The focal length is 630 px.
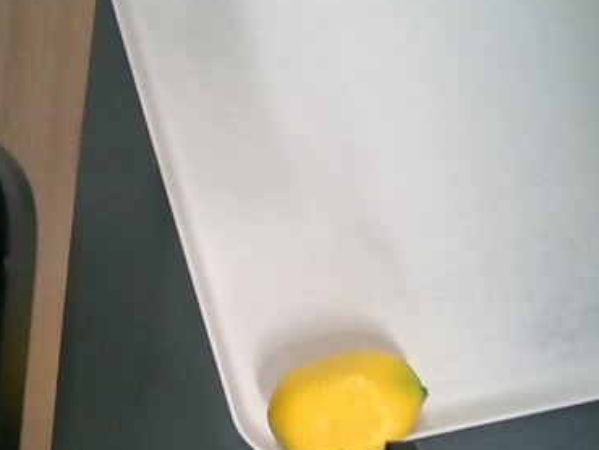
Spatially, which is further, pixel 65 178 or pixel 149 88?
pixel 149 88

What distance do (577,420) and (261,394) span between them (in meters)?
0.173

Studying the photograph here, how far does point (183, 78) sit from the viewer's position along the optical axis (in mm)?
360

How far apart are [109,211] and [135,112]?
0.062 m

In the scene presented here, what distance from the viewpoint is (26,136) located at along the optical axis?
0.583ft

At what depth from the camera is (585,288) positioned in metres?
0.347

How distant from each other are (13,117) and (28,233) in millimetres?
80

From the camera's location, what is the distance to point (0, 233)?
9.9 centimetres

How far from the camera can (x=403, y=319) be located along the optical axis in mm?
356

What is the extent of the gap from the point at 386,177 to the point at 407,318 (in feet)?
0.261

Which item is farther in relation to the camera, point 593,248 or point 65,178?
point 593,248

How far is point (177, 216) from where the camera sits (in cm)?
36.4

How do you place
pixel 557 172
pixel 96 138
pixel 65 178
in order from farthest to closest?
pixel 96 138 > pixel 557 172 > pixel 65 178

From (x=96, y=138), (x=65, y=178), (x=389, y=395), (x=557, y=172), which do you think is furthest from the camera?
(x=96, y=138)

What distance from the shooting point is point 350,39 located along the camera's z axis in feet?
1.154

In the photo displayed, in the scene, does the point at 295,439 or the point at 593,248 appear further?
the point at 593,248

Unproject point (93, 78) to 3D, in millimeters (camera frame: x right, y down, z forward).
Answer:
(-125, -89, 369)

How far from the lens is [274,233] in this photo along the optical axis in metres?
0.360

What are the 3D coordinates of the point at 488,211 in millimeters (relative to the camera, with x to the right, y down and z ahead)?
(101, -7, 350)

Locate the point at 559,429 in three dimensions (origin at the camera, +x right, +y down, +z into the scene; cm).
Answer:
(14.1, 11.2, 35.4)

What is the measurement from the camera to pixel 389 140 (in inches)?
13.87

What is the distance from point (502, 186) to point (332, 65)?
0.113 m

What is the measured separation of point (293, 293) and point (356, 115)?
0.106m
